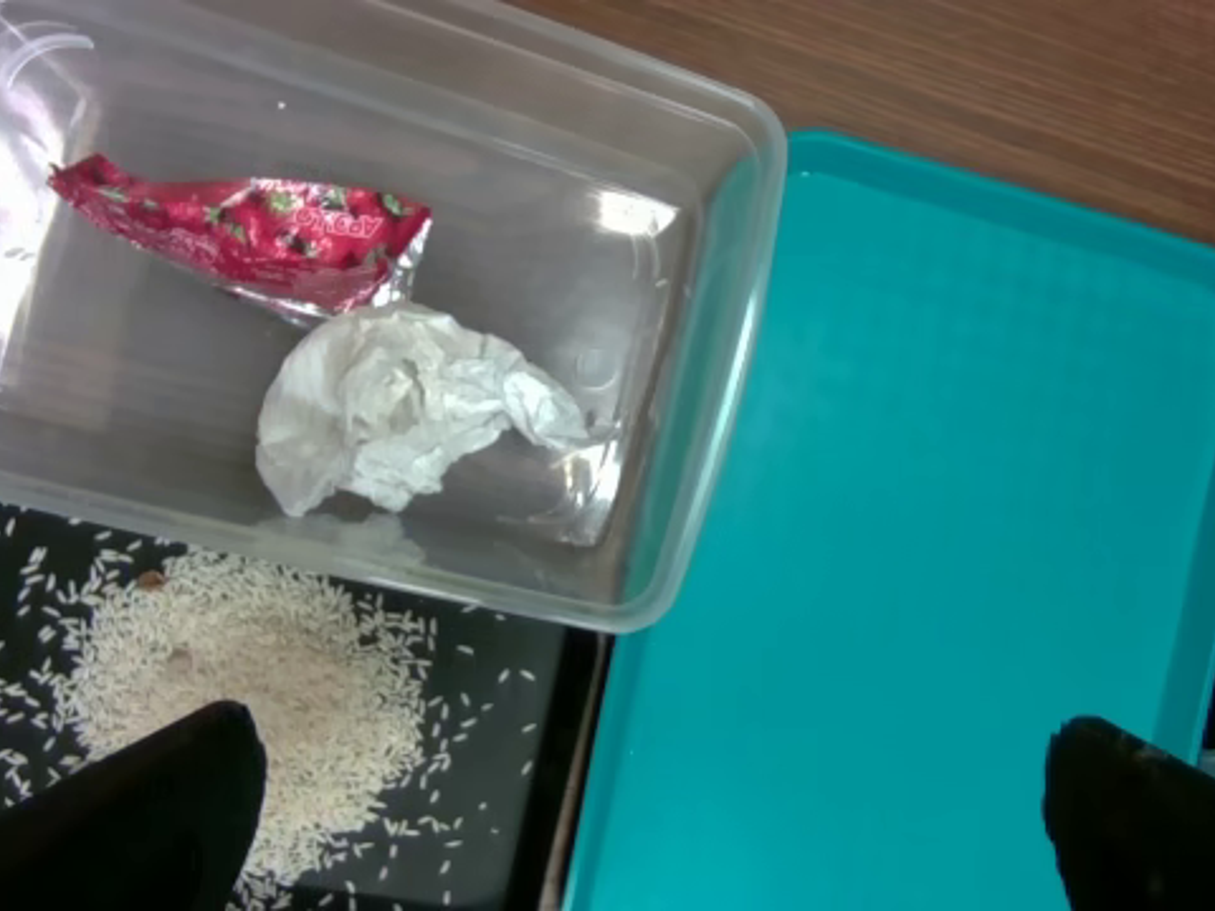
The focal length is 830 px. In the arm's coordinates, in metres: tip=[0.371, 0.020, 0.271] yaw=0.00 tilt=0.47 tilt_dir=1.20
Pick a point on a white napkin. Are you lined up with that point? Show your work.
White napkin: pixel (398, 390)
Where the gripper would land: (544, 522)
Offset right in the picture ≈ -0.059 m
Offset up in the picture ≈ 0.056 m
Picture right, in the arm's axes = (cos(yaw), sin(yaw)) = (cos(0.00), sin(0.00)) = (1.000, 0.000)
Picture up, in the arm's axes = (-sin(yaw), cos(yaw)) = (0.000, 1.000)
Move = offset right * picture right + offset up * picture up = -0.059 * (1.000, 0.000) + 0.056 * (0.000, 1.000) = (-0.059, 0.056) m
Target = tip + move = (0.371, 0.020) + (-0.059, 0.056) = (0.312, 0.076) m
Length of the move = sqrt((-0.059)^2 + 0.056^2) = 0.081 m
Lined up (within 0.02 m)? 0.081 >= 0.02, so no
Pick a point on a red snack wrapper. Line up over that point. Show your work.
Red snack wrapper: pixel (305, 244)
Where the gripper would land: (544, 522)
Offset right in the picture ≈ -0.097 m
Offset up in the picture ≈ 0.114 m
Picture right, in the arm's axes = (cos(yaw), sin(yaw)) = (cos(0.00), sin(0.00)) = (1.000, 0.000)
Picture up, in the arm's axes = (-sin(yaw), cos(yaw)) = (0.000, 1.000)
Move = offset right * picture right + offset up * picture up = -0.097 * (1.000, 0.000) + 0.114 * (0.000, 1.000) = (-0.097, 0.114) m
Target = tip + move = (0.371, 0.020) + (-0.097, 0.114) = (0.274, 0.134) m
Length of the move = sqrt((-0.097)^2 + 0.114^2) = 0.150 m
Lined up to begin with (within 0.02 m)? 0.150 >= 0.02, so no
